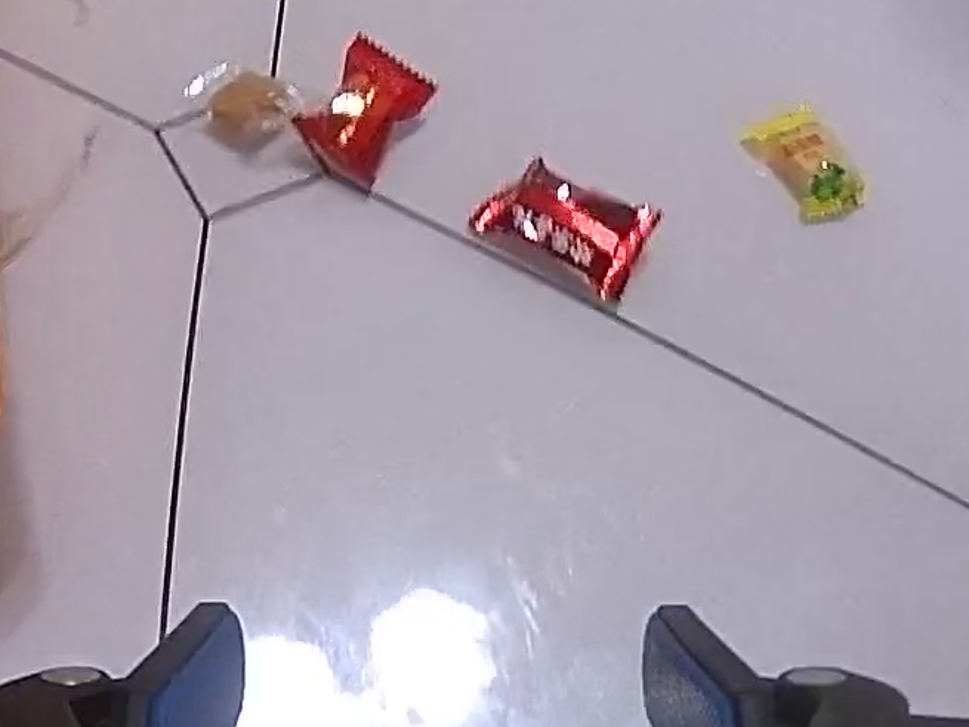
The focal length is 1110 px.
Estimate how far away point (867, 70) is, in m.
0.442
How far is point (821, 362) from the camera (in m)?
0.354
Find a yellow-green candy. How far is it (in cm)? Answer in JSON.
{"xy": [804, 162], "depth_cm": 38.5}
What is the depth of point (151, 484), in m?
0.301
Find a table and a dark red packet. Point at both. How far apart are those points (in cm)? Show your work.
Table: pixel (771, 458), depth ≈ 33.1 cm
Dark red packet: pixel (564, 228), depth ≈ 35.1 cm
Difference in the image plane ≈ 9.6 cm
Depth difference = 35.1 − 33.1 = 2.0 cm
Straight-line distance = √(difference in the image plane² + depth difference²) = √(9.6² + 2.0²) = 9.8 cm
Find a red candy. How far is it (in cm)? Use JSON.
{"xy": [367, 110], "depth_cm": 35.9}
